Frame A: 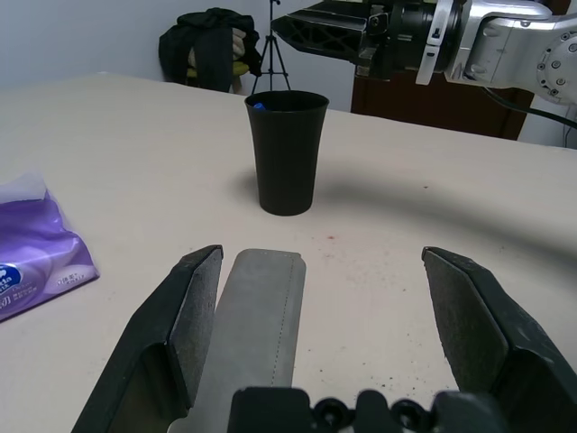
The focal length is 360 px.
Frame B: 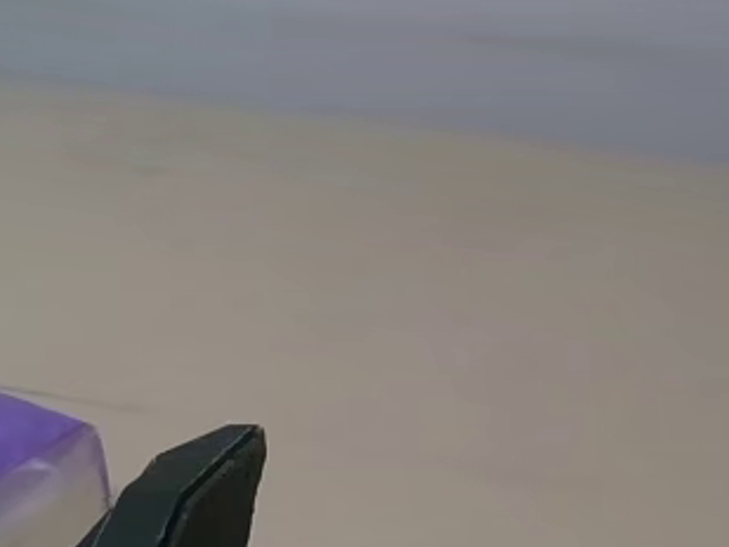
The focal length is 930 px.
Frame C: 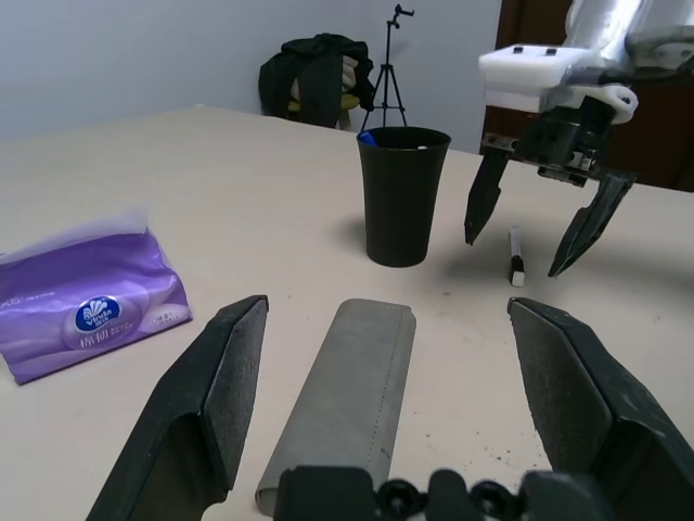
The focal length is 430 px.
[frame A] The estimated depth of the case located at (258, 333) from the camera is 0.22 metres.
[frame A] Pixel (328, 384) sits 0.22 metres from the camera.
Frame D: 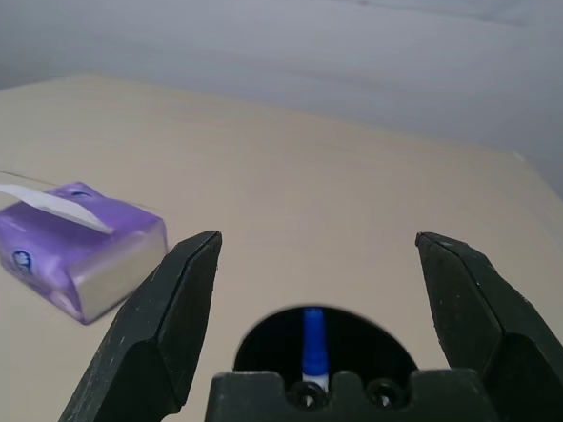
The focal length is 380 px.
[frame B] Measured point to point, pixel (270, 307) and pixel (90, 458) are 0.25 metres apart.
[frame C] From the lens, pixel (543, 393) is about 0.10 metres away.
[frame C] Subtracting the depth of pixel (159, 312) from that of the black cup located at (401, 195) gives 0.05 metres.
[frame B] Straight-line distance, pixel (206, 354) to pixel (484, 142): 0.55 metres.
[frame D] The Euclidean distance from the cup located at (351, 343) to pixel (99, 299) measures 0.22 metres.
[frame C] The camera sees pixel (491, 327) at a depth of 0.32 metres.
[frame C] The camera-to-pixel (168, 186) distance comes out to 0.60 metres.
